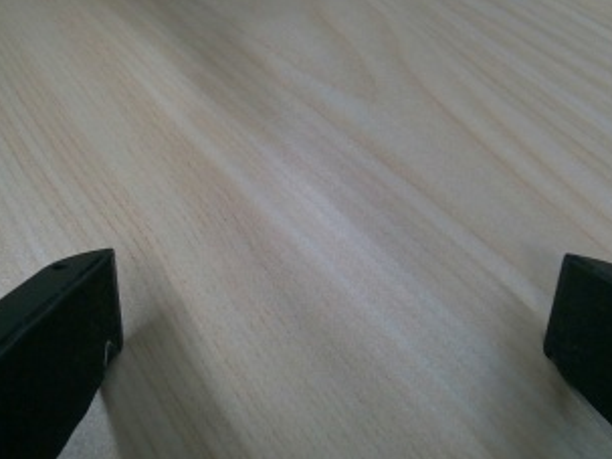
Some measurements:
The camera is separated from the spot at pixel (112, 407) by 9cm.
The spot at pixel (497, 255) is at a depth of 11cm.
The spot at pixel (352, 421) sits 9cm from the camera.
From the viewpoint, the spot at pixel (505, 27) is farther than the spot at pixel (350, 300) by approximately 4cm.
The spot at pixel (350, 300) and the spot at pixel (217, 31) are 10cm apart.
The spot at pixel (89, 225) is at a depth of 11cm.
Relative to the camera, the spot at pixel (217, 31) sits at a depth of 14cm.
